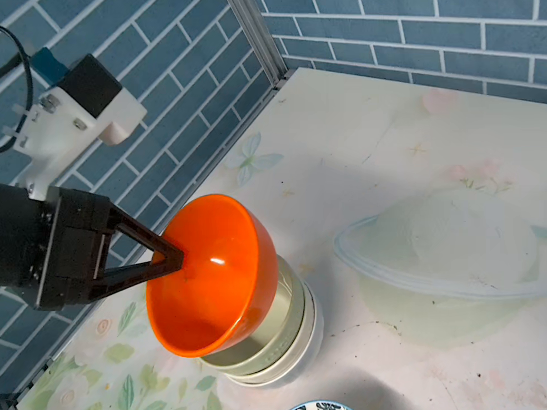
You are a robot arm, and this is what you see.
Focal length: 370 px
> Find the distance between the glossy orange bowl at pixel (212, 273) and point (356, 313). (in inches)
7.0 inches
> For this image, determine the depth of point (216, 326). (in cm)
30.8 centimetres
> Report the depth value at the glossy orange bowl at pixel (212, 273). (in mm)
327 millimetres
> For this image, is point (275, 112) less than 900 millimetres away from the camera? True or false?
true
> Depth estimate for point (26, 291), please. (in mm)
247 millimetres
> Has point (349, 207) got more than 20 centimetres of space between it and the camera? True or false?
true
